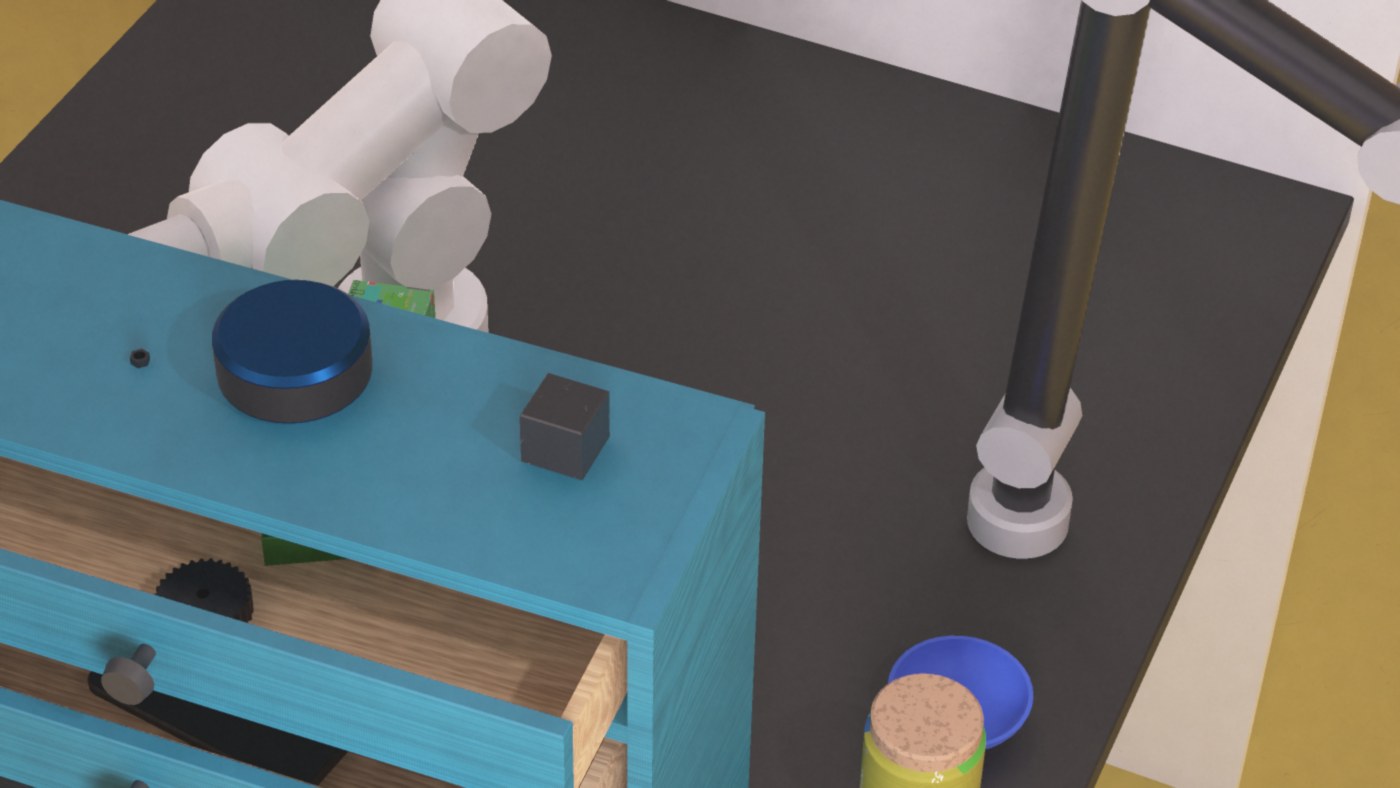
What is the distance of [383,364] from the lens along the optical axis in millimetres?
1681

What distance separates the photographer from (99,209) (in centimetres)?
242.0

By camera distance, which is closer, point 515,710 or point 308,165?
point 515,710

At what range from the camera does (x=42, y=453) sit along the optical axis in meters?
1.63

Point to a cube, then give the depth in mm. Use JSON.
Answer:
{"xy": [565, 426], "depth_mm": 1597}

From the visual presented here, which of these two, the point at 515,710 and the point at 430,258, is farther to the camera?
the point at 430,258

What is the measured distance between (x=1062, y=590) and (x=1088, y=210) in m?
0.32

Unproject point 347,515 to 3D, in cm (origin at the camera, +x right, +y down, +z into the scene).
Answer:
(-18.5, 6.4, 159.8)

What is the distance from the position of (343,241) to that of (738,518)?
1.899 ft

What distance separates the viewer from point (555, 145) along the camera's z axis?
2.49 meters

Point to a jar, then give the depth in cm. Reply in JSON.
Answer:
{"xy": [923, 736], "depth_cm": 189.2}

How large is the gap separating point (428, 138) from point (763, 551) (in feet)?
1.24

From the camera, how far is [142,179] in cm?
244.7

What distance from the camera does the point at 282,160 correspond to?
2.13 m

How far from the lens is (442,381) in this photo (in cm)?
167.2

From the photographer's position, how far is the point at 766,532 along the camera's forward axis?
85.89 inches

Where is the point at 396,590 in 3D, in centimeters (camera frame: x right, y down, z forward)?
(-16.6, 10.7, 166.8)

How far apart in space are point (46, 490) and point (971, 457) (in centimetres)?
77.0

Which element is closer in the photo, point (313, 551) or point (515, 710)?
point (515, 710)
